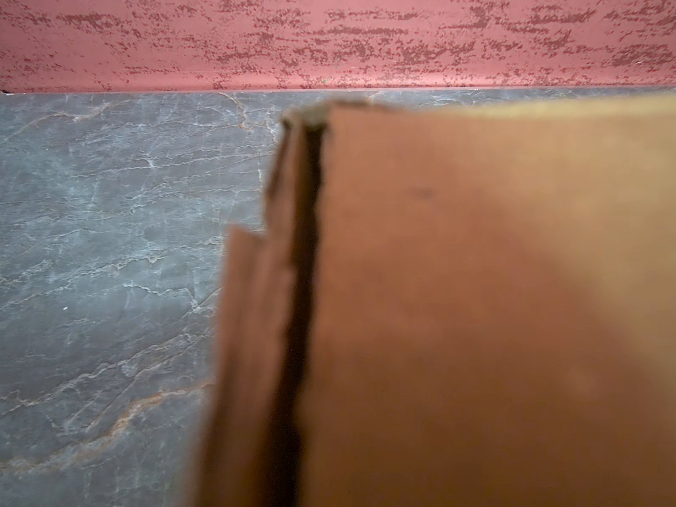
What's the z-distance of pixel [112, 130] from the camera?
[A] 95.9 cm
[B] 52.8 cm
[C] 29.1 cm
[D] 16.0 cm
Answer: C
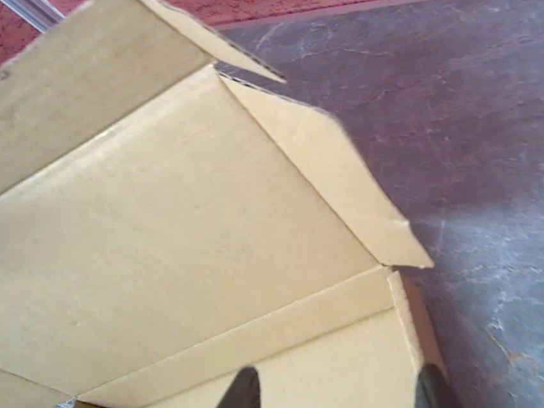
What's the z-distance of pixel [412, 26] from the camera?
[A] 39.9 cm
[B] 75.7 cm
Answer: A
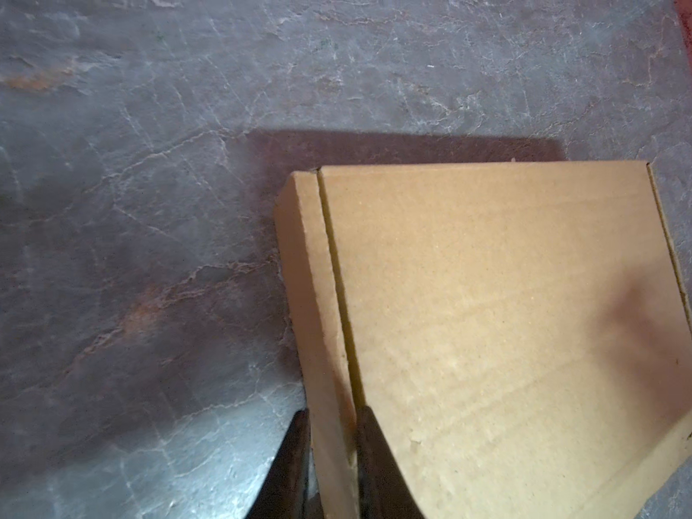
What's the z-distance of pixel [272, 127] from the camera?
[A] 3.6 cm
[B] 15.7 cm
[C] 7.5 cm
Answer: B
